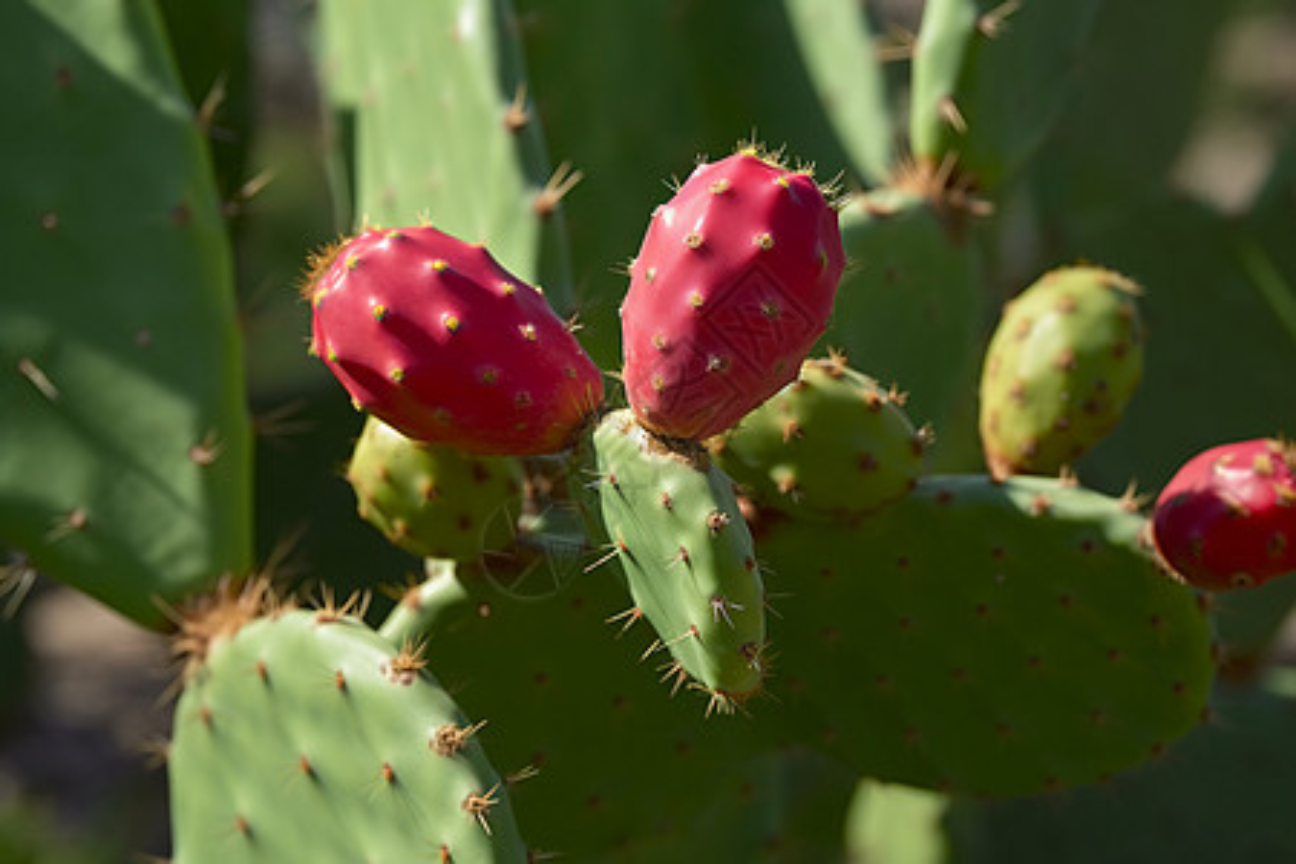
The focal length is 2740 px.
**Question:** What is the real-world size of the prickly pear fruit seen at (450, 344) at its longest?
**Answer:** 67 mm or so.

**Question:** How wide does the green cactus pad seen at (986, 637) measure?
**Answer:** Just about 116 mm.

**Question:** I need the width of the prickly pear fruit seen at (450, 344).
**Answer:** I'd say 41 mm.

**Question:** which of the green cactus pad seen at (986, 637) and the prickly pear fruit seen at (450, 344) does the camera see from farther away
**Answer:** The green cactus pad is more distant.

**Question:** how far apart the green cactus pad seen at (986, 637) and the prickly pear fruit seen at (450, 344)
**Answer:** It comes to 212 mm.

